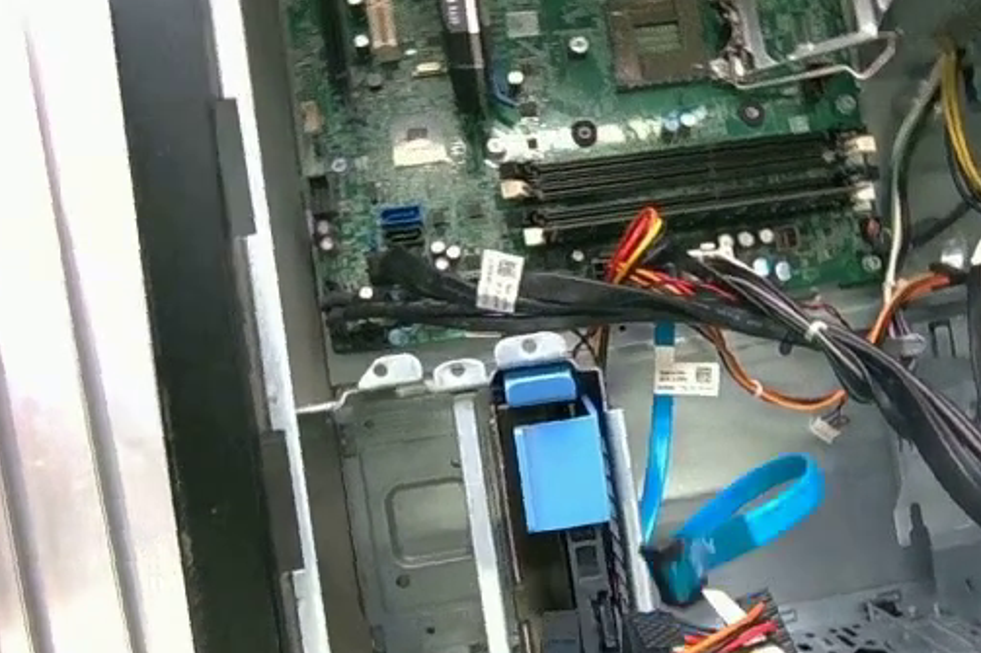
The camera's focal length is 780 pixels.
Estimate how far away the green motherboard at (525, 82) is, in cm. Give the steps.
Actual size ≈ 24.3 cm
Edges: (295, 82), (855, 82)
Apparent size = 855 - 295 = 560 px
Distance from the camera = focal length · actual size / apparent size = 780 · 24.3 / 560 = 33.8 cm
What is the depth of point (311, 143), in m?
0.322
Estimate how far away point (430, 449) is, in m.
0.337
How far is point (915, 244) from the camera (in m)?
0.351
